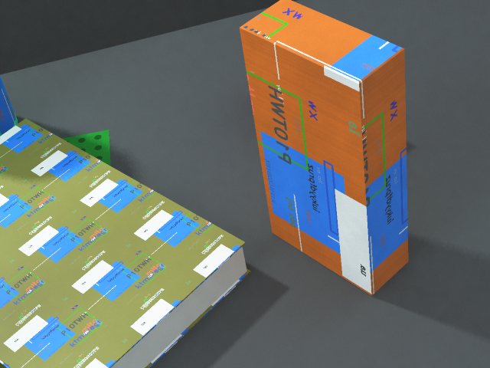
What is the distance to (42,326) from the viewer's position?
1.886ft

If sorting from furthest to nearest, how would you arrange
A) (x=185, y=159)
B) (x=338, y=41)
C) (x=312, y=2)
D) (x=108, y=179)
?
(x=312, y=2)
(x=185, y=159)
(x=108, y=179)
(x=338, y=41)

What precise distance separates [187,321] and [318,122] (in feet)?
0.515

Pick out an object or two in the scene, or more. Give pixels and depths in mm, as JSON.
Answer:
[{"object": "box", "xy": [331, 139], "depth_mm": 528}]

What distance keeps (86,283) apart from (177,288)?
0.196ft

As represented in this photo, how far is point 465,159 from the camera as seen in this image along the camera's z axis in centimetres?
67.4

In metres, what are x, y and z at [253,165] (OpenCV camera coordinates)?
(0.006, -0.014, 0.699)

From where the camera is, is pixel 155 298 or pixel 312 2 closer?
pixel 155 298

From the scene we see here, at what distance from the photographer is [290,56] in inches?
20.12

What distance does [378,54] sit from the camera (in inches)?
19.51

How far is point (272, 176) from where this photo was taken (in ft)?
1.970

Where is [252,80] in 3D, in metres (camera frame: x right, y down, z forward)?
(0.004, -0.061, 0.553)

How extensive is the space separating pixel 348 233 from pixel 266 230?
9.1cm

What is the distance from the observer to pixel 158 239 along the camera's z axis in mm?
615

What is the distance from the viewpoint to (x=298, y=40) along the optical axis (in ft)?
1.686

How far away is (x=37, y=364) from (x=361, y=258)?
203mm

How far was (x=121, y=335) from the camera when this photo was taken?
56.2cm

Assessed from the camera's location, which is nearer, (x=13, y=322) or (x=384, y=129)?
(x=384, y=129)
